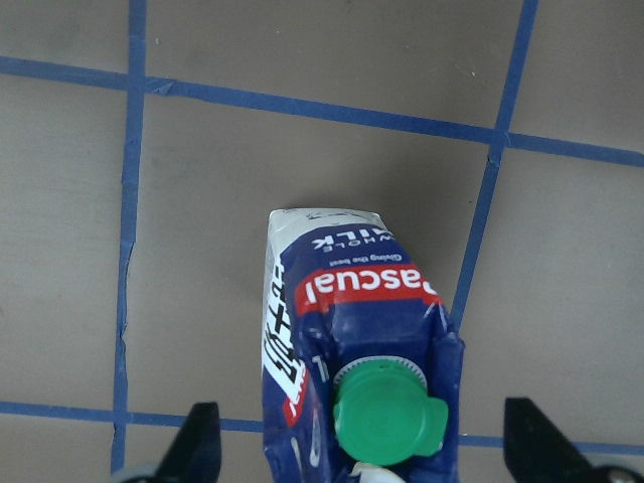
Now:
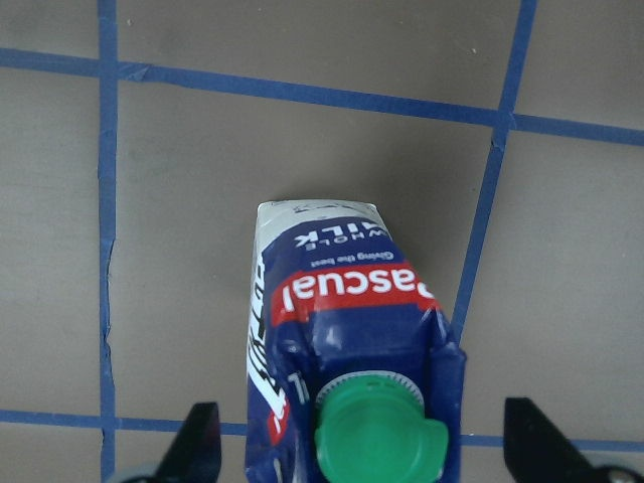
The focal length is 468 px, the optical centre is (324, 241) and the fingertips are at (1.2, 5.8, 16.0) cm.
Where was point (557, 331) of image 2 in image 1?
[548, 337]
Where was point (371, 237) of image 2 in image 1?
[382, 242]
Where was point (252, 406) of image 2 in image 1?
[267, 394]
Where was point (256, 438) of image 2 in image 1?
[272, 421]
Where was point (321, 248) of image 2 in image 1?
[337, 250]
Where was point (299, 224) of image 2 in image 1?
[315, 229]
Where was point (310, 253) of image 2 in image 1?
[328, 254]
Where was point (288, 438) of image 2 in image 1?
[304, 419]
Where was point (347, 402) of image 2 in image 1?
[362, 381]
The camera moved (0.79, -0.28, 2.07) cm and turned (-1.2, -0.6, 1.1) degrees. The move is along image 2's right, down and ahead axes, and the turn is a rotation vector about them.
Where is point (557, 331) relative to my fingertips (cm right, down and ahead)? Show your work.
In image 1: (548, 337)
Lens distortion: small
Without the rotation = (548, 337) rotated by (1.2, 0.6, -1.1) degrees = (555, 323)
Parallax in y = 323 - 331 = -8 px, too small to triangulate
Estimated depth ~ 34.0 cm
Right of the camera = (x - centre x) * depth / focal length = (557 - 324) * 34.0 / 468 = 16.9 cm
Down from the camera = (y - centre y) * depth / focal length = (331 - 241) * 34.0 / 468 = 6.5 cm
From the fingertips = (right, down, depth) - fingertips = (16.9, 6.5, 34.0) - (1.2, 5.8, 16.0) = (15.7, 0.7, 18.0) cm
Between the fingers? no
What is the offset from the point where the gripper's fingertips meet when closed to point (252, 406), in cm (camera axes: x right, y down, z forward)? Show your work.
In image 1: (267, 394)
Lens distortion: small
Without the rotation = (267, 394) rotated by (1.2, 0.6, -1.1) degrees = (275, 384)
Parallax in x = 275 - 252 = 23 px
Pixels from centre = 275 - 324 = -49 px
Depth = (focal length * move right - pixels from centre * move ahead) / parallax = (468 * 0.79 - (-49) * 2.07) / 23 = (369.72 - (-101.43)) / 23 = 471.15 / 23 = 20.5 cm
Right of the camera = (x - centre x) * depth / focal length = (252 - 324) * 20.5 / 468 = -3.2 cm
Down from the camera = (y - centre y) * depth / focal length = (406 - 241) * 20.5 / 468 = 7.2 cm
From the fingertips = (right, down, depth) - fingertips = (-3.2, 7.2, 20.5) - (1.2, 5.8, 16.0) = (-4.4, 1.4, 4.5) cm
Between the fingers? no
